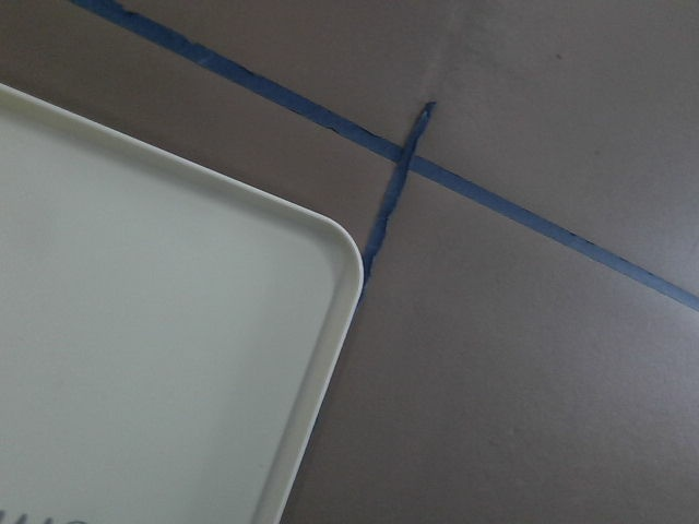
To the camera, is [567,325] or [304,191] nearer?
[304,191]

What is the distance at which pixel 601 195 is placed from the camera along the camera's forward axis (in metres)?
0.359

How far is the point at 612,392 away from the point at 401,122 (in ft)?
0.817

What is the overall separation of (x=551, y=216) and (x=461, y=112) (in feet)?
0.312

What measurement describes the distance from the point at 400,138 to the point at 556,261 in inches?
5.52

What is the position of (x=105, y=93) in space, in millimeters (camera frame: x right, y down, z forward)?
(-118, -83, 245)

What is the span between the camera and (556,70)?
0.340 metres

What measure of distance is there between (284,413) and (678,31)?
0.396 meters

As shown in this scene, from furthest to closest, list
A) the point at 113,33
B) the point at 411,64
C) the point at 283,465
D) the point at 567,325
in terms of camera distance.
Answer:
the point at 567,325
the point at 411,64
the point at 283,465
the point at 113,33

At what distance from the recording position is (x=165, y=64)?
25.4 cm

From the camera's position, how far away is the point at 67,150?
23.9 cm

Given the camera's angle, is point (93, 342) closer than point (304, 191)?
Yes

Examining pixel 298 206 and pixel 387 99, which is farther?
pixel 387 99

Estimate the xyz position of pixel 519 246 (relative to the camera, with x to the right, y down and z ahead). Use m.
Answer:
(0.112, -0.012, 0.336)

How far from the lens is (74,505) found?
24.5 centimetres

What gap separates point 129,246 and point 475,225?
0.203m

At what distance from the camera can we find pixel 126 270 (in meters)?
0.250

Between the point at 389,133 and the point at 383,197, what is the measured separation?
0.123 feet

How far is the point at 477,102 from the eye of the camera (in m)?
0.319

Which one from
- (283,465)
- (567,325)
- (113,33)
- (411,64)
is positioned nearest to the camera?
(113,33)

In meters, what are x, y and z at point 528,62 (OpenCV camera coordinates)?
(0.116, -0.132, 0.332)

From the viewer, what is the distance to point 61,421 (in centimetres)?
24.2

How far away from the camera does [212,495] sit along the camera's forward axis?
268 millimetres
